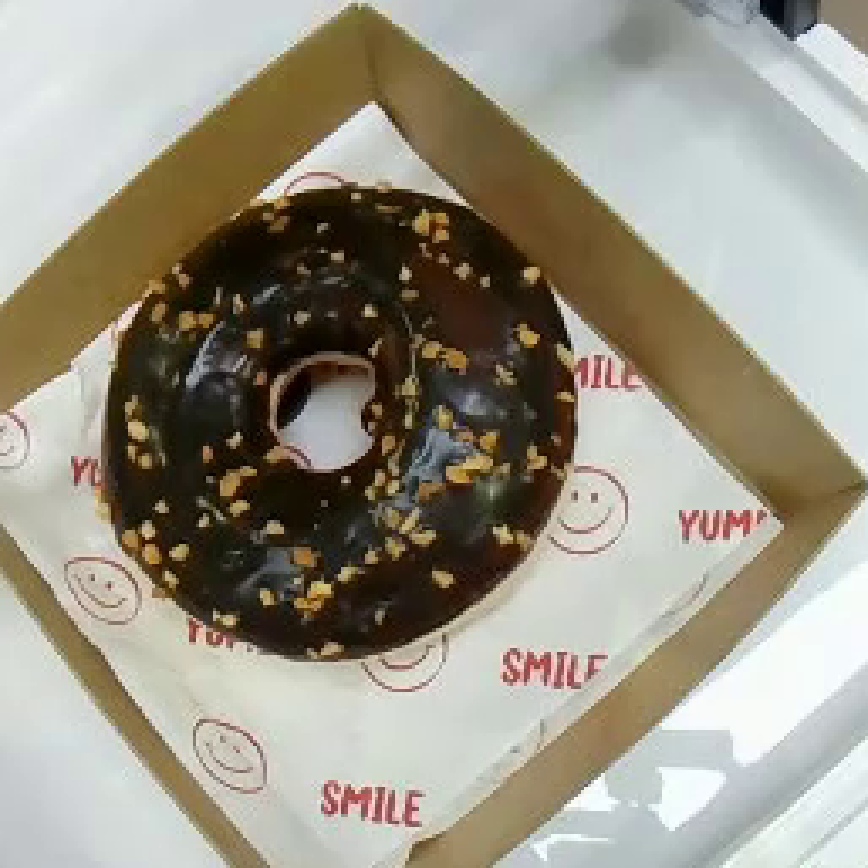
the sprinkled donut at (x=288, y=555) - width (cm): 8.8
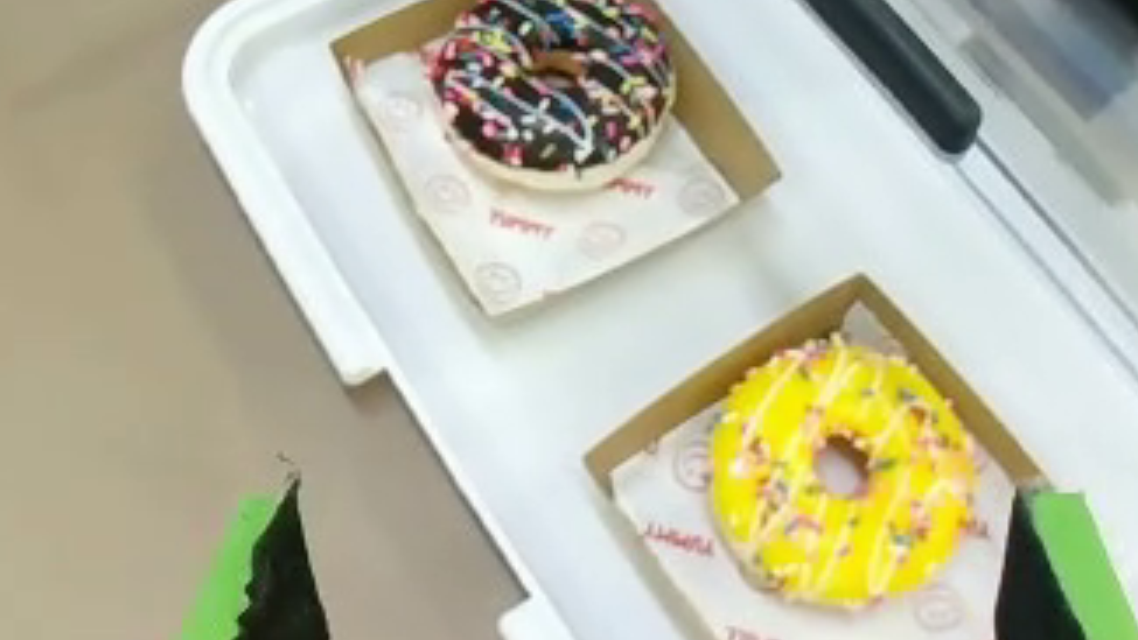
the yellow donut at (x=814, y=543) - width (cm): 9.0
